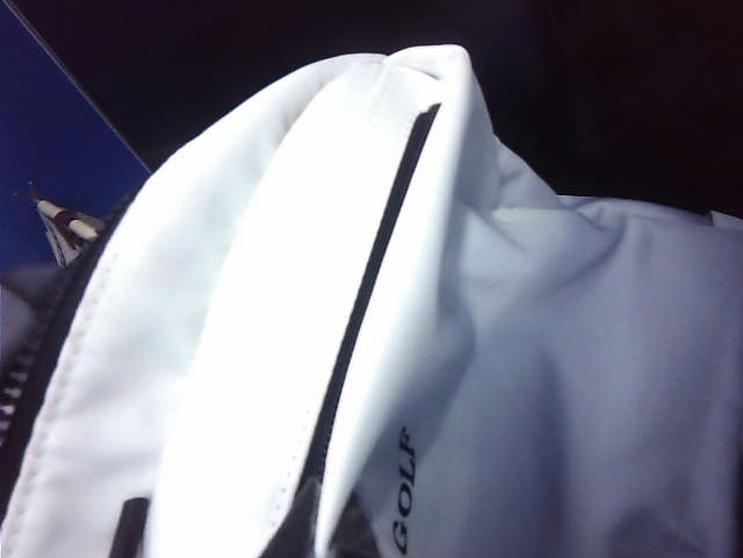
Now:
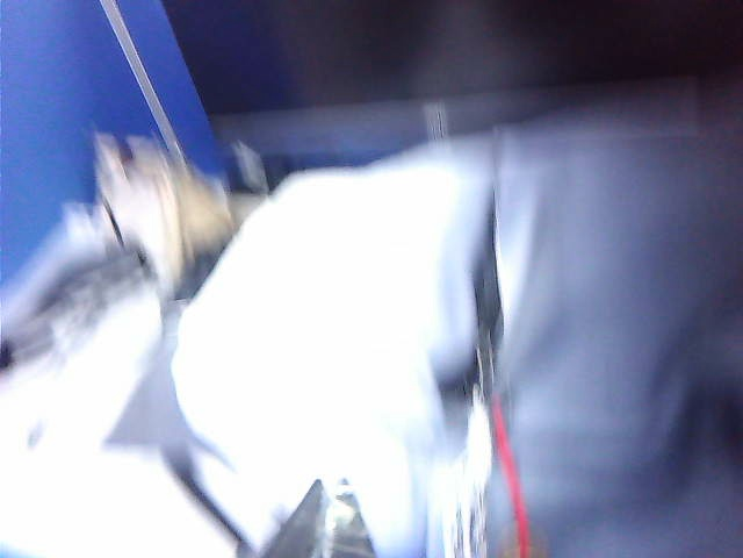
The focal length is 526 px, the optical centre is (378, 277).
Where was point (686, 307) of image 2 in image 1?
out of view
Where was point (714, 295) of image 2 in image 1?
out of view
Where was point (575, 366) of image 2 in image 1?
out of view
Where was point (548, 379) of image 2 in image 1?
out of view
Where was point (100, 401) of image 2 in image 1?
out of view
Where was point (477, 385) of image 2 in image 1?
out of view
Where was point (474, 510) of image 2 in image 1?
out of view
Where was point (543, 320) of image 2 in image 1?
out of view
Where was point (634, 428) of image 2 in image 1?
out of view
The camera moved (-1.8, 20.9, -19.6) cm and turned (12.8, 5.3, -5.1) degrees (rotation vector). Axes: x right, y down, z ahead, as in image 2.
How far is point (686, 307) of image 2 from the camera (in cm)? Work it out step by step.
Same point in image 1: out of view, so can't triangulate
Depth ≈ 27.1 cm
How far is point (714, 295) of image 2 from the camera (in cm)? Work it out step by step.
Same point in image 1: out of view, so can't triangulate
Depth ≈ 26.9 cm
